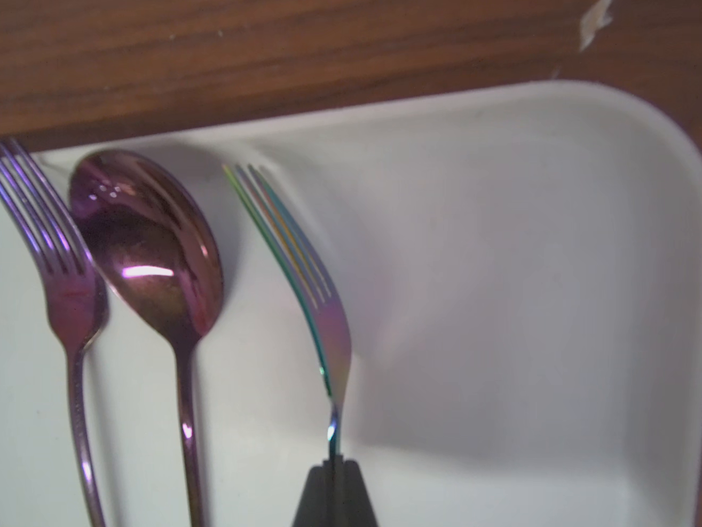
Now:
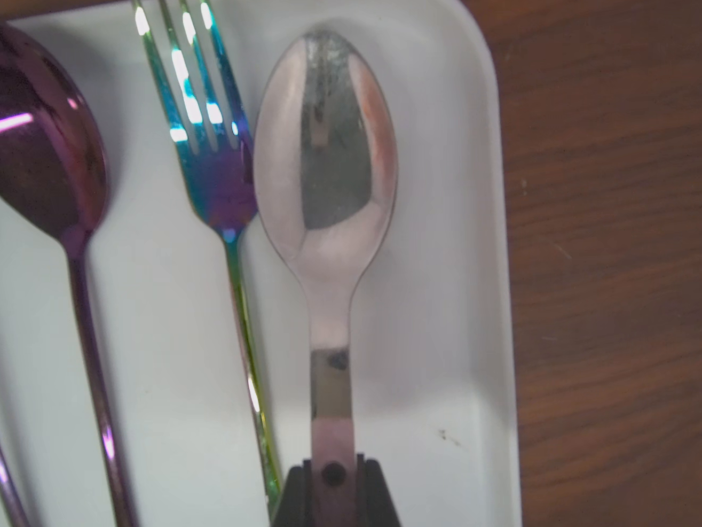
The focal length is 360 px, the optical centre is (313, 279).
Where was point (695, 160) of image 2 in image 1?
out of view
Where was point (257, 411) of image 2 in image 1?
out of view
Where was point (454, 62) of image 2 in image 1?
[652, 210]
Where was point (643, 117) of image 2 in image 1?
out of view
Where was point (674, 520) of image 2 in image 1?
out of view
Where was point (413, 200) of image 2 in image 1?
[567, 362]
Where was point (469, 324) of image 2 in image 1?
[618, 514]
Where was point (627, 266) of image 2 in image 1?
out of view
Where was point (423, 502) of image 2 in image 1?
out of view
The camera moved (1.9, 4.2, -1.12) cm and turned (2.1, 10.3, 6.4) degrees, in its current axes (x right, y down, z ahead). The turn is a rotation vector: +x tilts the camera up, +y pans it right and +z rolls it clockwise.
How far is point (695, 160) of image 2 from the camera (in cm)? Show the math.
In image 1: out of view, so can't triangulate
Depth ≈ 11.5 cm
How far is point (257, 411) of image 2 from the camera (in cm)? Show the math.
In image 1: out of view, so can't triangulate
Depth ≈ 12.6 cm
